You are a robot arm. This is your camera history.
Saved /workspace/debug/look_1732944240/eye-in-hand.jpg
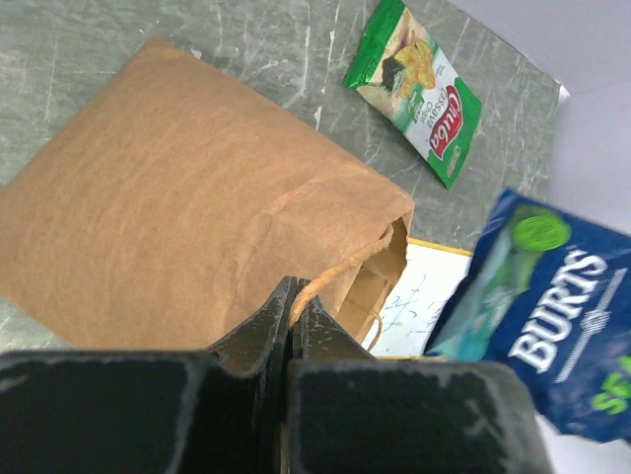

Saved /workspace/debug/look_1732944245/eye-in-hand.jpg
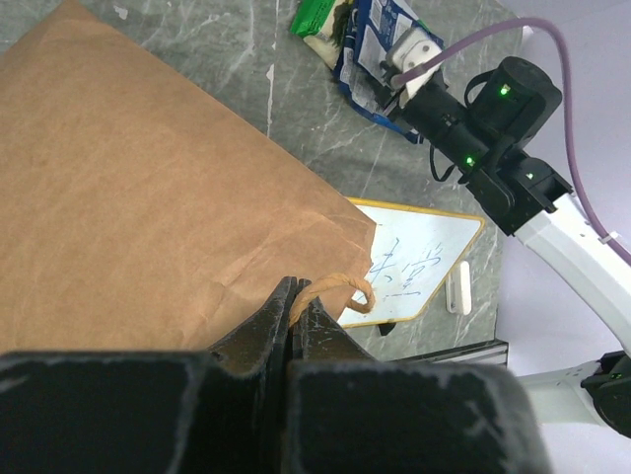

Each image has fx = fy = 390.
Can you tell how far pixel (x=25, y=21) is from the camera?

13.9 inches

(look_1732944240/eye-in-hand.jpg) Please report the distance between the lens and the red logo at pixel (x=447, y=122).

26.2 inches

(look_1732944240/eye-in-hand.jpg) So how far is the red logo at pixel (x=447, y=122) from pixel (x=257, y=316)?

25.7 inches

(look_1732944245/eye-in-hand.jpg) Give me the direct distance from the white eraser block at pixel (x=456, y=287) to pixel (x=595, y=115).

17.6 inches

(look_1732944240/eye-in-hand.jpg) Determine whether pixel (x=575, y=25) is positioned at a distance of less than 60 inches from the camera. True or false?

true

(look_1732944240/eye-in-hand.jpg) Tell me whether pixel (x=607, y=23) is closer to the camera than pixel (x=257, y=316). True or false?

false

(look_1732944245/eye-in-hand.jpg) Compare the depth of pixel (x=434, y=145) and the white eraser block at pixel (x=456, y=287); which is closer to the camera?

pixel (x=434, y=145)

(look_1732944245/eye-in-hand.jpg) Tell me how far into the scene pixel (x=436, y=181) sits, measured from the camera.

27.8 inches

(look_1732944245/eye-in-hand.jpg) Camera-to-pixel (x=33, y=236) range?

6.7 inches

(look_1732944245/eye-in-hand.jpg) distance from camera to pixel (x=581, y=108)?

30.6 inches

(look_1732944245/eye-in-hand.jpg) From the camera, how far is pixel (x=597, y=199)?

29.4 inches

